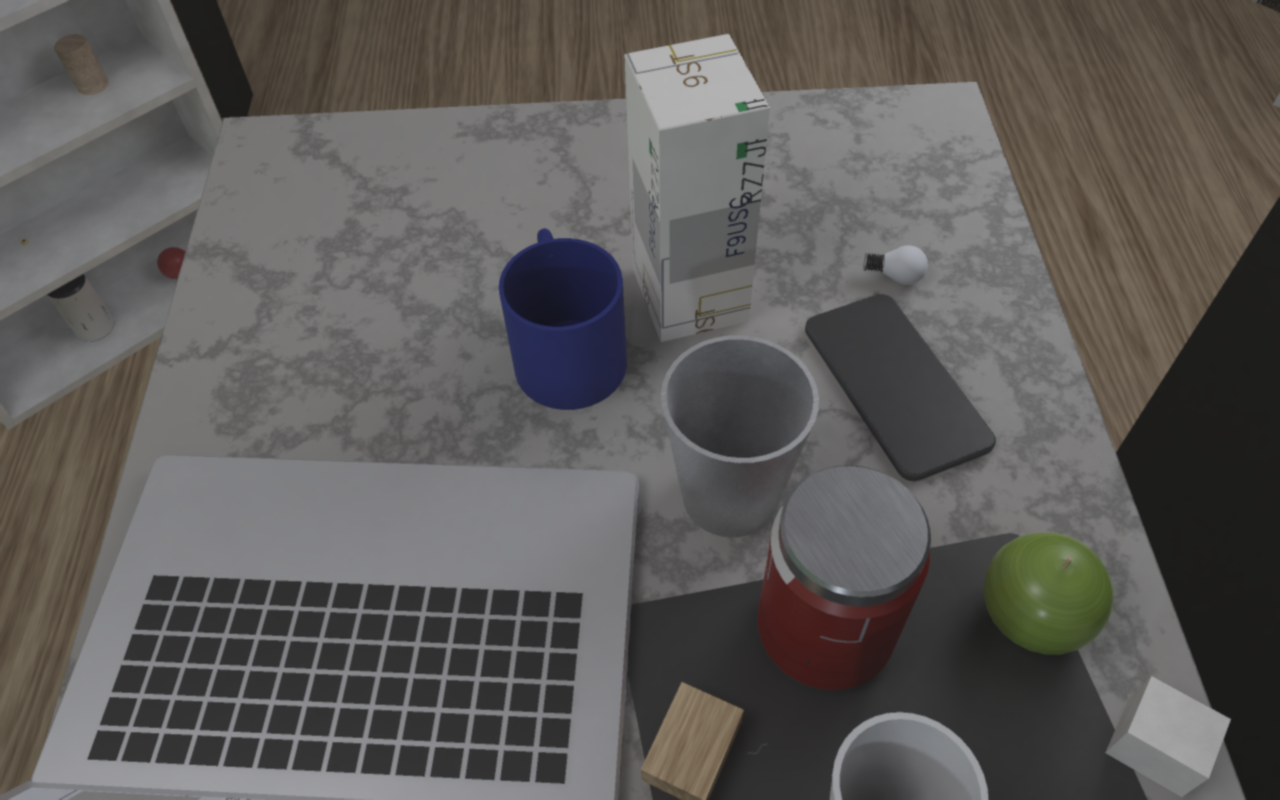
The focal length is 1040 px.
1. Compute the depth of the cup at (737, 420) in camera coordinates. Use centimetres.
66.3 cm
2. Depth estimate for the spot at (885, 381), please. Use centimetres.
71.6 cm
3. Let me know the depth of the box at (694, 182). Use centimetres.
63.5 cm
4. Depth reading at the laptop at (355, 637)? Use centimetres.
61.1 cm
